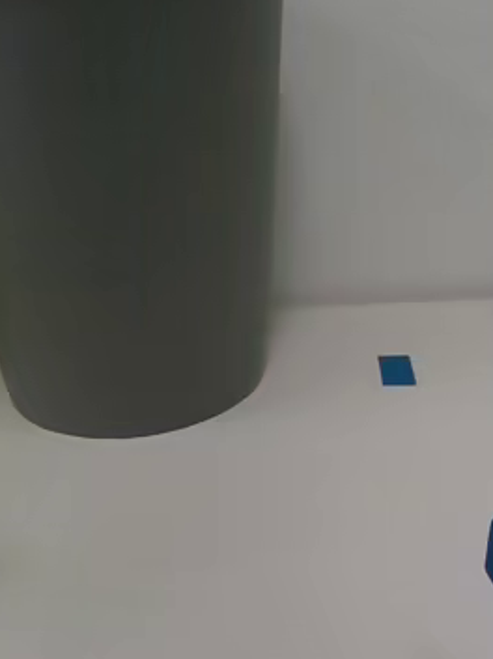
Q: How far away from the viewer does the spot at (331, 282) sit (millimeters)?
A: 533 millimeters.
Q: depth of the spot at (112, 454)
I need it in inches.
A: That's 14.5 inches.
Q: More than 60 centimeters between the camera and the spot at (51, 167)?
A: no
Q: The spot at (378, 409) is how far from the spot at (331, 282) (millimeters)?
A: It comes to 158 millimeters.
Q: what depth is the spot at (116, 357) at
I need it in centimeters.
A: It's roughly 36.1 centimeters from the lens.
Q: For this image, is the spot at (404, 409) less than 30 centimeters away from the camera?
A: no
